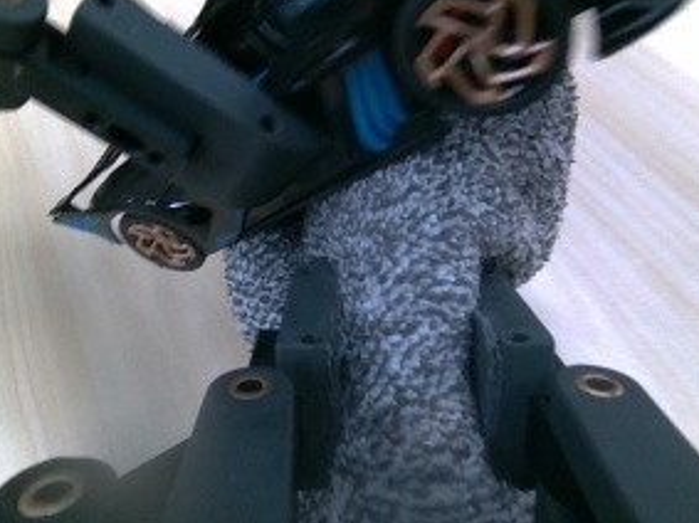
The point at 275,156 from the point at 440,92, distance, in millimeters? approx 26 mm
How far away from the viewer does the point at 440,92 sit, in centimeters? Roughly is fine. It's roughly 7 cm from the lens.
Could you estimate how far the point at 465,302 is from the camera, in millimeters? Around 86 mm.
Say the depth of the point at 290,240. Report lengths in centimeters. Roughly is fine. Maybe 11 cm.
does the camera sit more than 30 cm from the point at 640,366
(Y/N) N
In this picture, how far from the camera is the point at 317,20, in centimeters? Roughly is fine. The point at 317,20 sits about 8 cm away.
